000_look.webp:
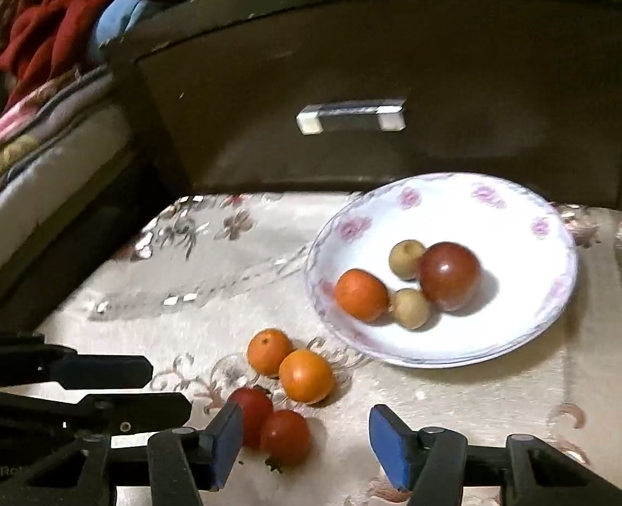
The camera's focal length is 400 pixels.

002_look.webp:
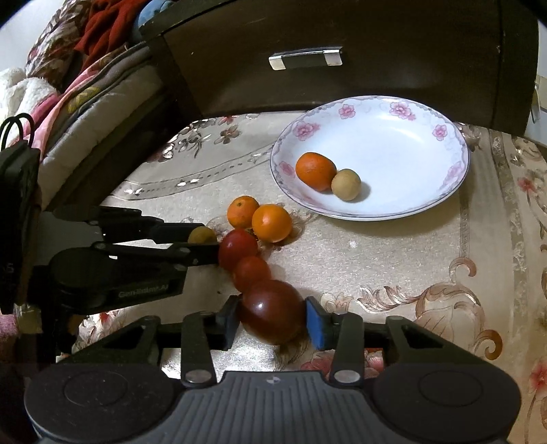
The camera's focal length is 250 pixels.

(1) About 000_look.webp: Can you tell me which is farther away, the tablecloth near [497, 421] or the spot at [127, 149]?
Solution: the spot at [127, 149]
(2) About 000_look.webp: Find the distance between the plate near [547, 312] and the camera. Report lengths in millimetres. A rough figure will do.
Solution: 197 mm
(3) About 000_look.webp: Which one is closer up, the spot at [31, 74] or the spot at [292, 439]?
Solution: the spot at [292, 439]
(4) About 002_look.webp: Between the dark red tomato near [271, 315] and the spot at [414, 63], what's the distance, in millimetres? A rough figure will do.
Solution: 283 mm
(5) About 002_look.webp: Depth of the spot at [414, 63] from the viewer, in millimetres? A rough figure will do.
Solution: 191 mm
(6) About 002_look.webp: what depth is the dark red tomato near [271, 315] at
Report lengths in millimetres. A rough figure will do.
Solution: 123 mm
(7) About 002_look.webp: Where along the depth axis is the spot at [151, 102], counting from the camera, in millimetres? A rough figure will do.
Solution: 386 mm
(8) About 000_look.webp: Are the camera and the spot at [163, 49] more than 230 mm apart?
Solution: yep
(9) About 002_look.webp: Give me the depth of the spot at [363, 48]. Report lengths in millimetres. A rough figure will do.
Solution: 206 mm
